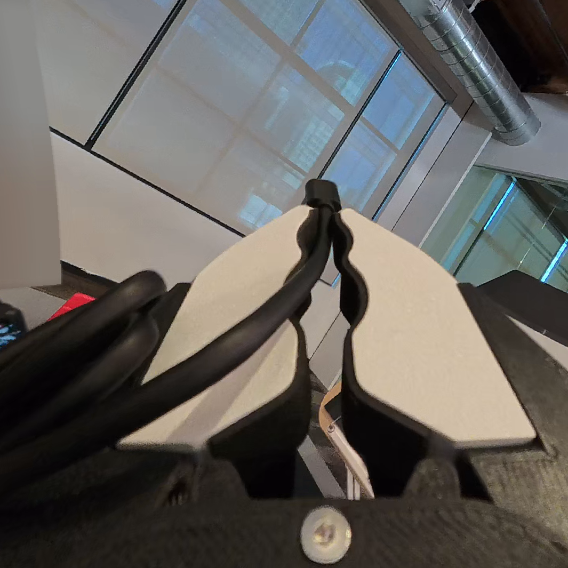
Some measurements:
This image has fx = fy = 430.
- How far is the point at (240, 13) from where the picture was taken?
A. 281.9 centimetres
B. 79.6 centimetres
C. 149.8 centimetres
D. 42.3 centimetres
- A
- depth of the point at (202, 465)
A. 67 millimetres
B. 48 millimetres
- A
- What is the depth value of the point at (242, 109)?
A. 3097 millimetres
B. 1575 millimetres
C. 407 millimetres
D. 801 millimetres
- A
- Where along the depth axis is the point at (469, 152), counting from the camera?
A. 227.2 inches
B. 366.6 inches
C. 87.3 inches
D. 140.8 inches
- D
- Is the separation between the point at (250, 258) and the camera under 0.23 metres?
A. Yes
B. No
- A
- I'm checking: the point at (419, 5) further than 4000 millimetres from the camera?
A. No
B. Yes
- A
